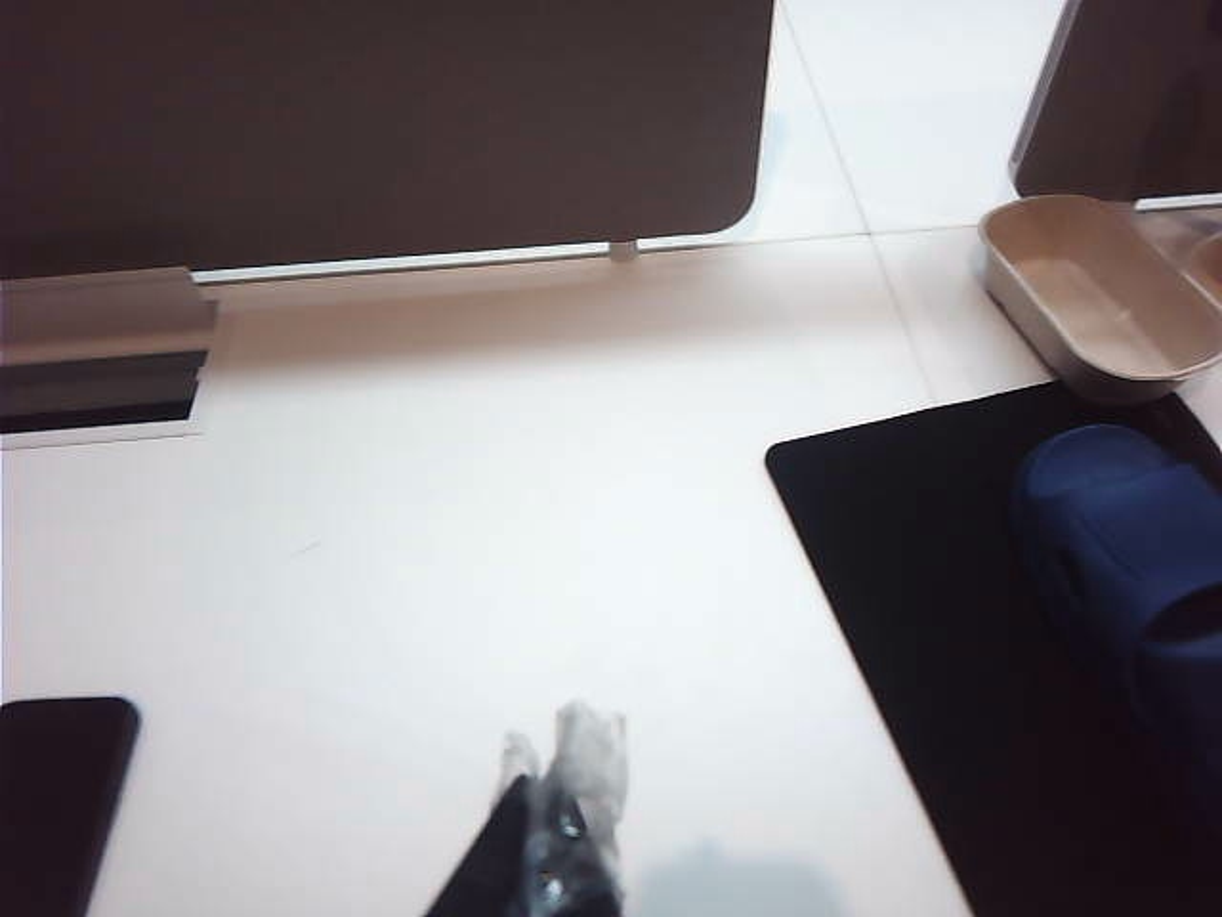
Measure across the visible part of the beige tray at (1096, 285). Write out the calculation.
Real span ≈ 11.5 cm
Edge pixels: (1033, 351), (1152, 243)
Span in the image = √((1152 - 1033)² + (351 - 243)²) = 161 px
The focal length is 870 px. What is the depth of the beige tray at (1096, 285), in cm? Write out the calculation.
Depth = focal length · real span / span in the image = 870 · 11.5 / 161 = 62.1 cm
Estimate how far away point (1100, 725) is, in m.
0.463
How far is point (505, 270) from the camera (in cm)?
70.3
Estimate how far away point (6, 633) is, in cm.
51.7
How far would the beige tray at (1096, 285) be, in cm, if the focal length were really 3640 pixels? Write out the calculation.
Depth = focal length · real span / span in the image = 3640 · 11.5 / 161 = 260.0 cm
